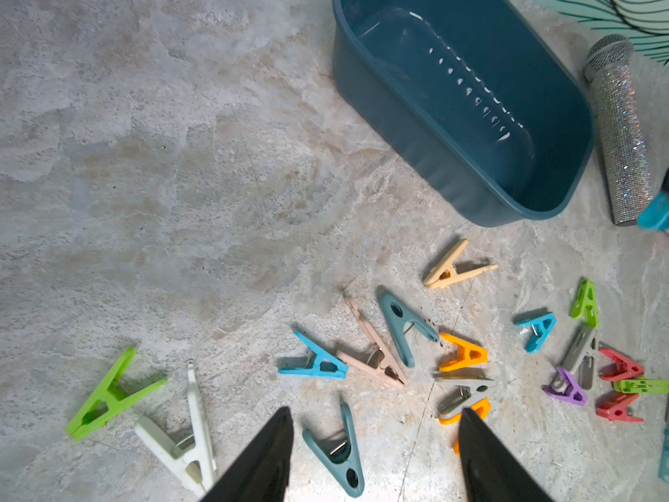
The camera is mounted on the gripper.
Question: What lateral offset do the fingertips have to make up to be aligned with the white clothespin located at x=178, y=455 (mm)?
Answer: Left by 122 millimetres

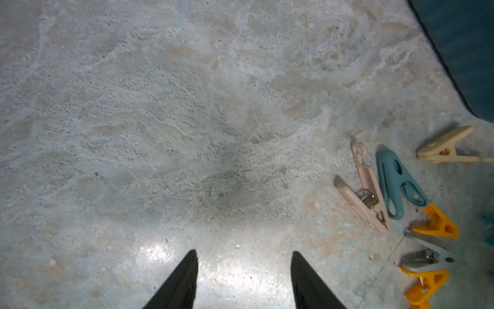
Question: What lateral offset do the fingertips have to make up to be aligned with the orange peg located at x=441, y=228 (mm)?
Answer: Right by 187 millimetres

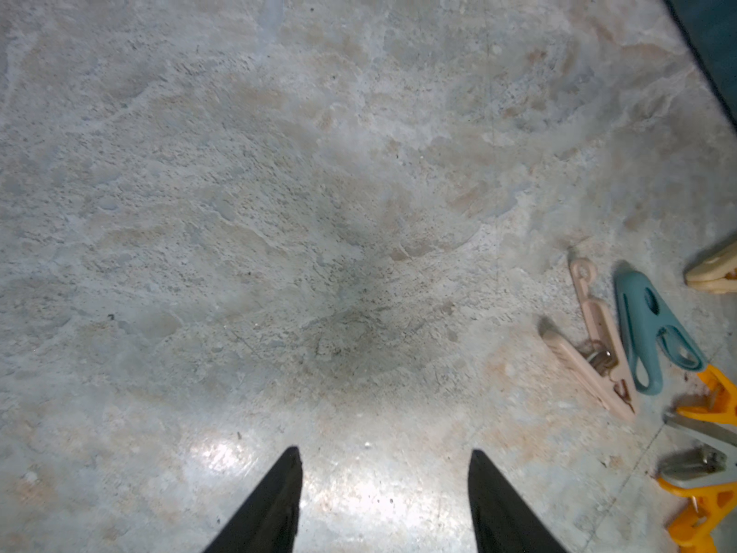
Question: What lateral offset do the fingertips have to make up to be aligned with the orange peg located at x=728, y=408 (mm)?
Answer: Right by 184 millimetres

